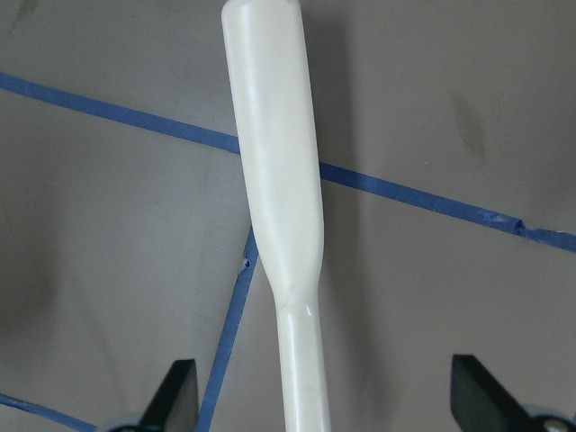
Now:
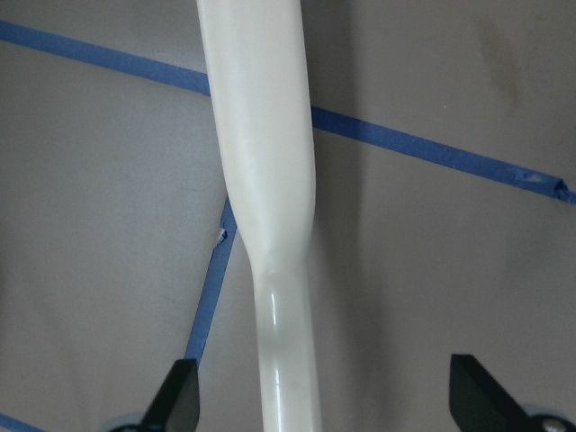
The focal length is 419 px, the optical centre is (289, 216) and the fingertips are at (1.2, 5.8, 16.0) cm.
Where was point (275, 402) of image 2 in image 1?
[294, 404]
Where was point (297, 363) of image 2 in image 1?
[310, 371]
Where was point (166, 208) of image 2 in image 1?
[199, 242]
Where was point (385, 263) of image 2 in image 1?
[380, 286]
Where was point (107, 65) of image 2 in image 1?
[149, 127]
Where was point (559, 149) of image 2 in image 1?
[518, 197]
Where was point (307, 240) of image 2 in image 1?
[317, 277]
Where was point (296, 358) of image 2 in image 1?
[310, 368]
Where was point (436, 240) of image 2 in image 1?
[421, 268]
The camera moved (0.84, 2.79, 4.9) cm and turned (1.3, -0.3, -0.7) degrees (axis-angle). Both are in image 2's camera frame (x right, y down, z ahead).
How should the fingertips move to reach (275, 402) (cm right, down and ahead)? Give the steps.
Match in image 1: (294, 404)
Lens distortion: small
Without the rotation = (294, 404) rotated by (-1.3, 0.3, 0.7) degrees = (294, 416)
Parallax in x = 294 − 275 = 19 px
Pixels from centre = 294 − 289 = 5 px
Depth = (focal length × move right − pixels from centre × move ahead) ÷ parallax = (419 × 0.84 − 5 × 4.9) ÷ 19 = (351.96 − 24.5) ÷ 19 = 327.46 ÷ 19 = 17.2 cm
Right of the camera = (x − centre x) × depth ÷ focal length = (275 − 289) × 17.2 ÷ 419 = -0.6 cm
Down from the camera = (y − centre y) × depth ÷ focal length = (402 − 216) × 17.2 ÷ 419 = 7.6 cm
Offset = (right, down, depth) − fingertips = (-0.6, 7.6, 17.2) − (1.2, 5.8, 16.0) = (-1.8, 1.8, 1.2) cm
If I closed now, would that point be between the fingertips? no
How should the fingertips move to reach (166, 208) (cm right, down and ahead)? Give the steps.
Match in image 1: (199, 242)
Lens distortion: small
Without the rotation = (199, 242) rotated by (-1.3, 0.3, 0.7) degrees = (201, 250)
Parallax in y = 250 − 208 = 42 px
Pixels from centre = 250 − 216 = 34 px
Depth = (focal length × move down − pixels from centre × move ahead) ÷ parallax = (419 × 2.79 − 34 × 4.9) ÷ 42 = (1169.01 − 166.6) ÷ 42 = 1002.41 ÷ 42 = 23.9 cm
Right of the camera = (x − centre x) × depth ÷ focal length = (166 − 289) × 23.9 ÷ 419 = -7.0 cm
Down from the camera = (y − centre y) × depth ÷ focal length = (208 − 216) × 23.9 ÷ 419 = -0.5 cm
Offset = (right, down, depth) − fingertips = (-7.0, -0.5, 23.9) − (1.2, 5.8, 16.0) = (-8.2, -6.3, 7.9) cm
If I closed now, would that point be between the fingertips? no
